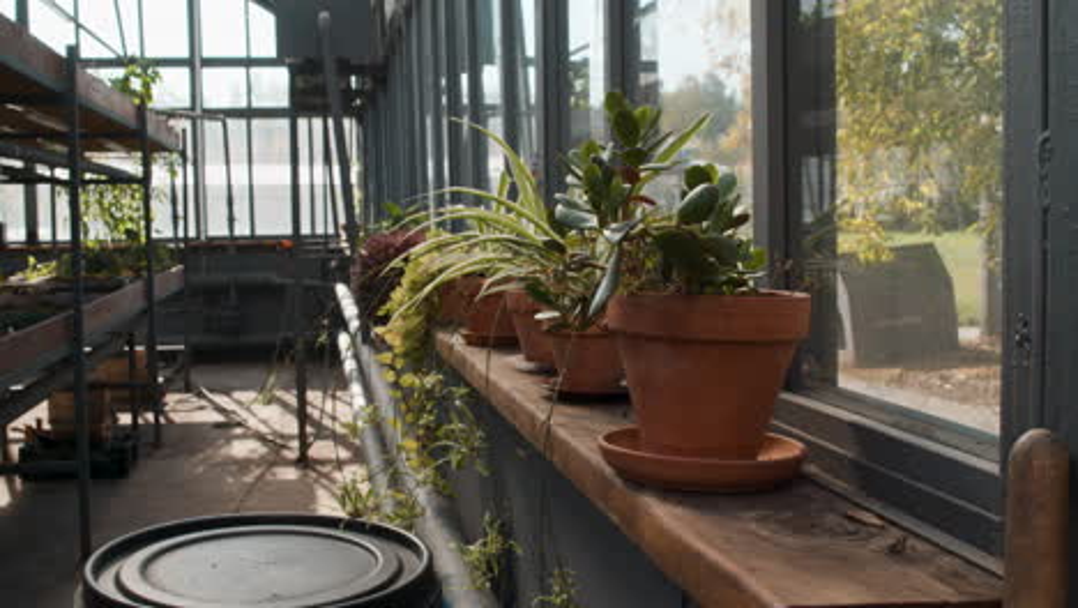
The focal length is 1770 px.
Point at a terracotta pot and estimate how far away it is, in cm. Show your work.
Location: (705, 367)
Edge pixels: (634, 401), (807, 321)
Size in the image = √((807 - 634)² + (401 - 321)²) = 191 px
Physical size ≈ 19.2 cm
Distance from the camera = focal length × physical size / size in the image = 1770 × 19.2 / 191 = 177.9 cm
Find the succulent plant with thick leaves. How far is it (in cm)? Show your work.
Location: (650, 224)
Edge pixels: (590, 141), (729, 291)
Size in the image = √((729 - 590)² + (291 - 141)²) = 205 px
Physical size ≈ 21.7 cm
Distance from the camera = focal length × physical size / size in the image = 1770 × 21.7 / 205 = 187.4 cm
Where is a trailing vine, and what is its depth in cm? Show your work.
Location: (415, 411)
Edge pixels: (411, 526), (422, 259)
Size in the image = √((422 - 411)² + (526 - 259)²) = 267 px
Physical size ≈ 44.2 cm
Distance from the camera = focal length × physical size / size in the image = 1770 × 44.2 / 267 = 293.0 cm
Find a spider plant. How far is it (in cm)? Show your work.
Location: (491, 233)
Edge pixels: (397, 309), (540, 196)
Size in the image = √((540 - 397)² + (309 - 196)²) = 182 px
Physical size ≈ 24.5 cm
Distance from the camera = focal length × physical size / size in the image = 1770 × 24.5 / 182 = 238.3 cm
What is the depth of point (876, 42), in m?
1.883
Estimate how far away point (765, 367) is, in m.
1.777
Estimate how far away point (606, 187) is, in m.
1.951
